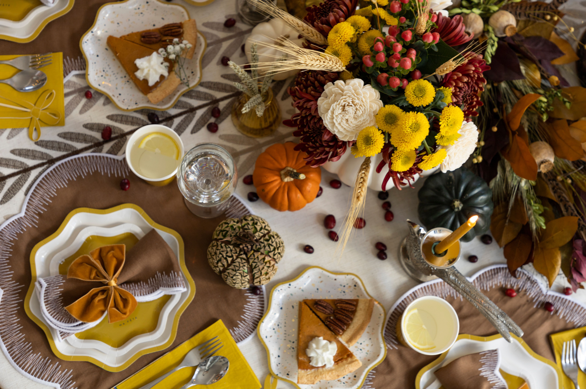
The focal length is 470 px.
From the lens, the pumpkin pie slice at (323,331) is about 0.689 meters away.
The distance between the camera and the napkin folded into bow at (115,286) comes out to 0.639 meters.
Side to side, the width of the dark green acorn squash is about 0.113 meters.
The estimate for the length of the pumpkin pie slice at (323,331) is 0.123 meters.
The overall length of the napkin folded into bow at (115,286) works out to 0.199 meters.
